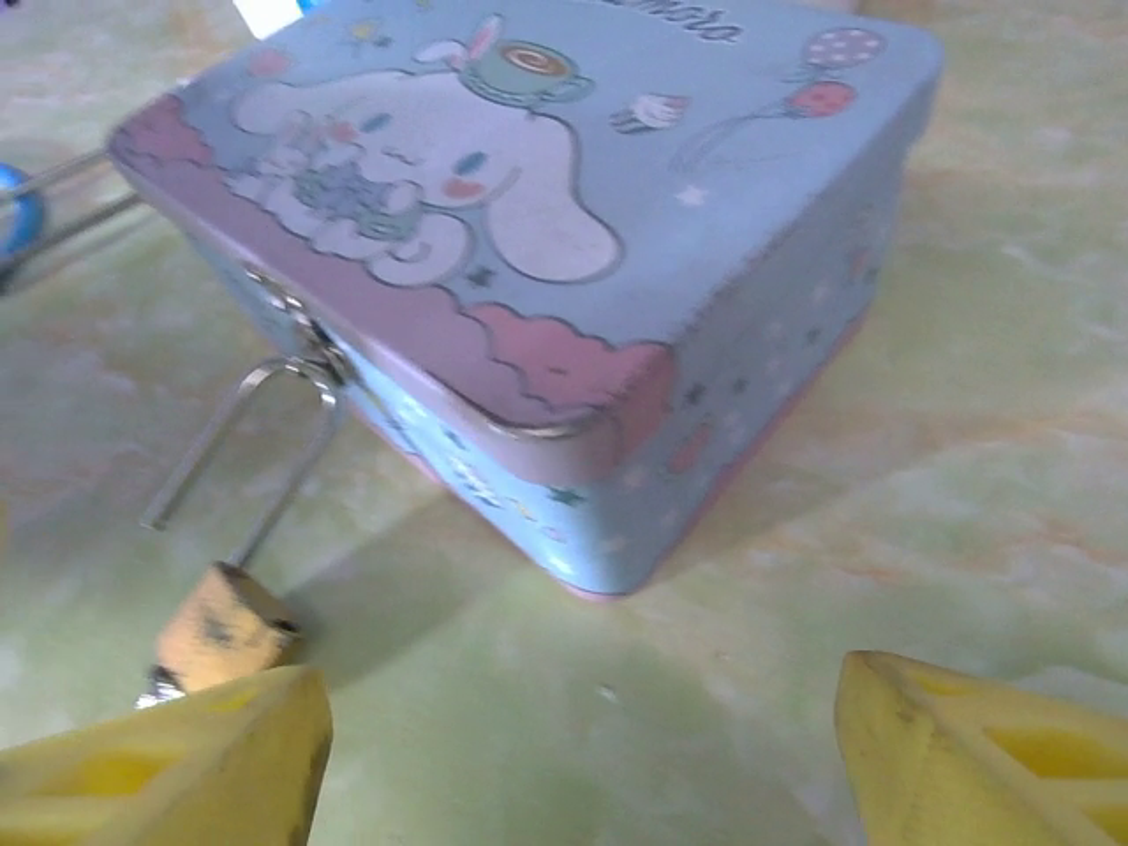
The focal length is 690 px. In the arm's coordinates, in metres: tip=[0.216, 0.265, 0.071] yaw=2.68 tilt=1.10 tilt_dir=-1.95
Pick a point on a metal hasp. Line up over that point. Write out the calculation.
Metal hasp: at (323, 362)
Spot straight below the gripper: (633, 778)
Gap right in the image ~ -0.065 m
Gap up in the image ~ 0.087 m
Image right, in the arm's axes = (cos(yaw), sin(yaw)) = (cos(2.68), sin(2.68)) = (-0.895, 0.445)
Image up, in the arm's axes = (-sin(yaw), cos(yaw)) = (-0.445, -0.895)
Move = gap right * image right + gap up * image up = -0.065 * (-0.895, 0.445) + 0.087 * (-0.445, -0.895) = (0.019, -0.107) m
New position = tip + move = (0.216, 0.265) + (0.019, -0.107) = (0.235, 0.158) m
Distance to move = sqrt(0.019**2 + (-0.107)**2) = 0.109 m
Lined up already (within 0.02 m)? 0.109 >= 0.02, so no
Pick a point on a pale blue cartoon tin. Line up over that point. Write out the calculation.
Pale blue cartoon tin: at (582, 230)
Spot straight below the gripper: (633, 778)
Gap right in the image ~ 0.005 m, ignoring height (the point only appears left of the landing spot because of the viewpoint)
Gap up in the image ~ 0.078 m
Image right, in the arm's axes = (cos(yaw), sin(yaw)) = (cos(2.68), sin(2.68)) = (-0.895, 0.445)
Image up, in the arm's axes = (-sin(yaw), cos(yaw)) = (-0.445, -0.895)
Move = gap right * image right + gap up * image up = 0.005 * (-0.895, 0.445) + 0.078 * (-0.445, -0.895) = (-0.039, -0.068) m
New position = tip + move = (0.216, 0.265) + (-0.039, -0.068) = (0.177, 0.197) m
Distance to move = sqrt((-0.039)**2 + (-0.068)**2) = 0.078 m
Lined up already (within 0.02 m)? 0.078 >= 0.02, so no
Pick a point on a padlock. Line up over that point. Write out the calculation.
Padlock: at (233, 630)
Spot straight below the gripper: (633, 778)
Gap right in the image ~ -0.088 m
Gap up in the image ~ 0.031 m
Image right, in the arm's axes = (cos(yaw), sin(yaw)) = (cos(2.68), sin(2.68)) = (-0.895, 0.445)
Image up, in the arm's axes = (-sin(yaw), cos(yaw)) = (-0.445, -0.895)
Move = gap right * image right + gap up * image up = -0.088 * (-0.895, 0.445) + 0.031 * (-0.445, -0.895) = (0.065, -0.067) m
New position = tip + move = (0.216, 0.265) + (0.065, -0.067) = (0.281, 0.198) m
Distance to move = sqrt(0.065**2 + (-0.067)**2) = 0.093 m
Lined up already (within 0.02 m)? 0.093 >= 0.02, so no
